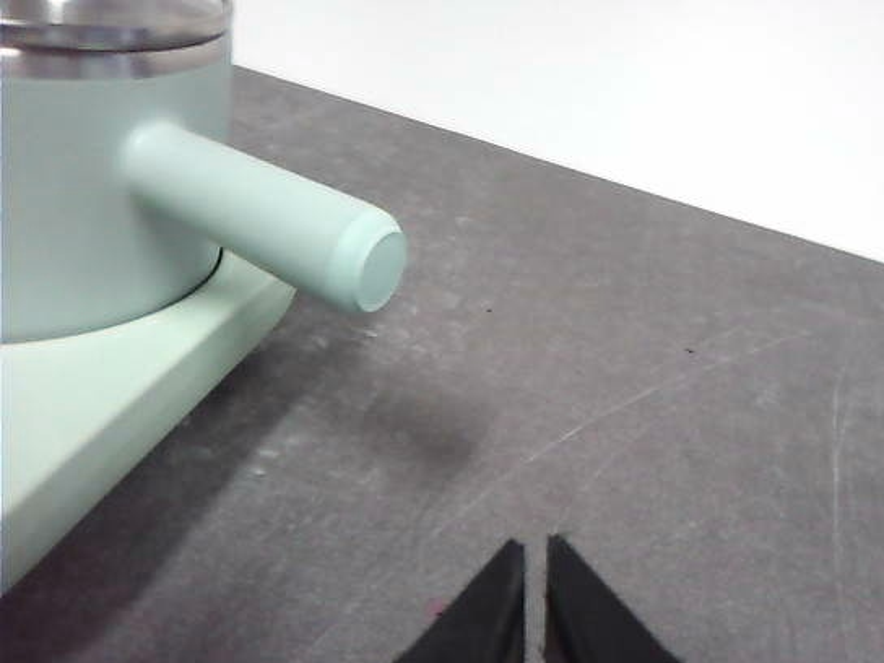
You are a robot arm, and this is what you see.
Operator question: is the mint-green knob near (337, 247) to the gripper's left in this view? True or false?
true

Operator question: is the lid near (82, 25) to the gripper's left in this view? True or false?
true

How far ahead of the fingertips is the mint-green knob near (337, 247), measured along the gripper's pointing direction? (Unit: inches) Use a full sentence.
For the fingertips to be even with the mint-green knob near (337, 247), the arm must advance 4 inches.

fingertips to the lid near (82, 25), forward component along the tool axis only? (Unit: inches) Use a full sentence.
Ignoring sideways offset, the lid near (82, 25) is ahead of the fingertips along the tool axis by 4 inches.

